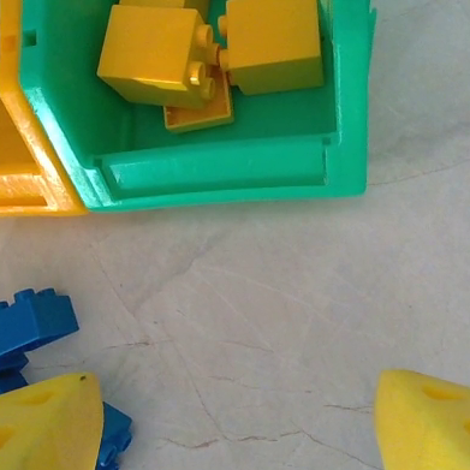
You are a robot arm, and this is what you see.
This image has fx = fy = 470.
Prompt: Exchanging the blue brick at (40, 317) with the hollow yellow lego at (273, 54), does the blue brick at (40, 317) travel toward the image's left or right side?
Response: right

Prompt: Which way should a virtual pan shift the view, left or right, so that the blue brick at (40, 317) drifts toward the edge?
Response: right

